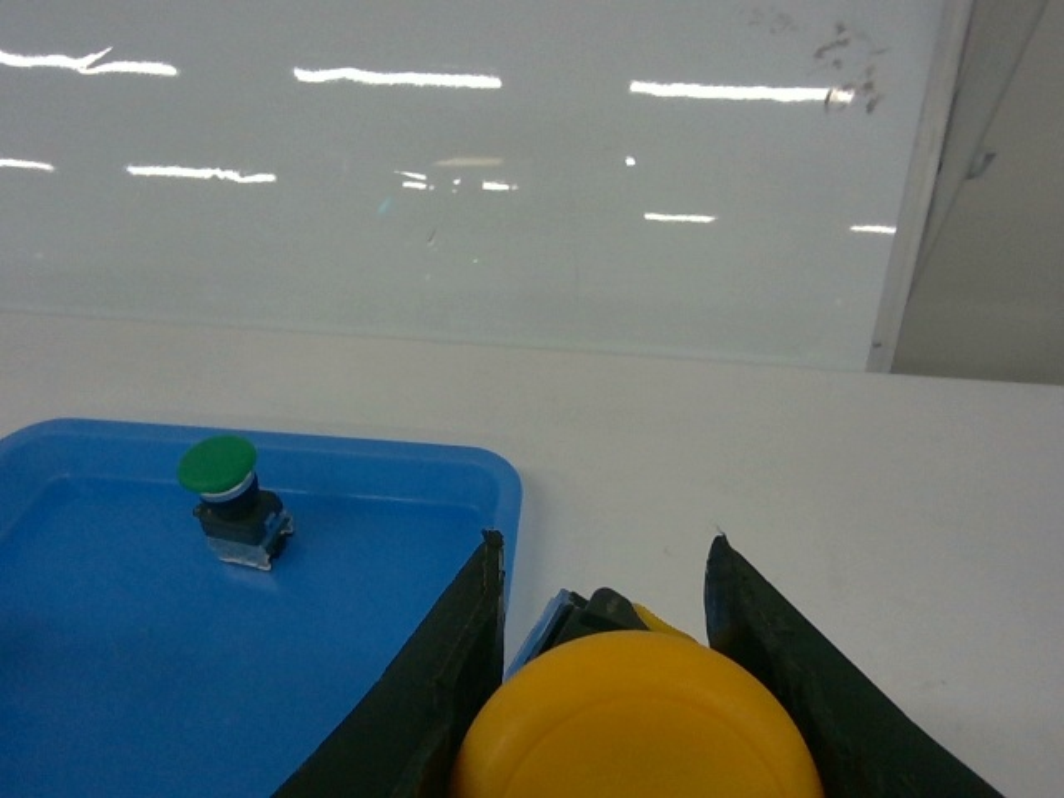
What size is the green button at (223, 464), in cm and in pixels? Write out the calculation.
Real span ≈ 3.8 cm
Edge pixels: (180, 464), (253, 464)
Span in the image = 253 - 180 = 73 px
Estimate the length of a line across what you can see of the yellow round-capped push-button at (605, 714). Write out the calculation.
Real span ≈ 3.1 cm
Edge pixels: (479, 714), (787, 714)
Span in the image = 787 - 479 = 308 px
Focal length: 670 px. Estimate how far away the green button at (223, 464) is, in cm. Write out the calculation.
Distance from the camera = focal length × real span / span in the image = 670 × 3.8 / 73 = 34.9 cm
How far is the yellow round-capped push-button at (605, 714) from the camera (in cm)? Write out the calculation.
Distance from the camera = focal length × real span / span in the image = 670 × 3.1 / 308 = 6.7 cm
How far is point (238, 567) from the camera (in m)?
0.38
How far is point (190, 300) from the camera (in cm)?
56.8
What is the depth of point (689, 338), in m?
0.54
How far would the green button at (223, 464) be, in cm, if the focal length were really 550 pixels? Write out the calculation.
Distance from the camera = focal length × real span / span in the image = 550 × 3.8 / 73 = 28.6 cm
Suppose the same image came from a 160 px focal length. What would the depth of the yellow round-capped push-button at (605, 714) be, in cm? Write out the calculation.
Distance from the camera = focal length × real span / span in the image = 160 × 3.1 / 308 = 1.6 cm
